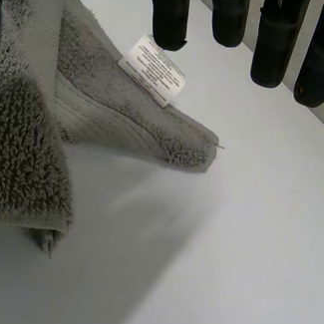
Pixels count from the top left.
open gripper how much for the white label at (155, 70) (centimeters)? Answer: about 2.8 centimeters
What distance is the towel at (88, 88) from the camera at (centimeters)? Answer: about 25.2 centimeters
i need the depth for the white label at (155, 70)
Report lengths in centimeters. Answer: about 28.6 centimeters
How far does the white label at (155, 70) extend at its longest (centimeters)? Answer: about 4.7 centimeters
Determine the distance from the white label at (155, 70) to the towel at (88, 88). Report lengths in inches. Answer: about 2.3 inches
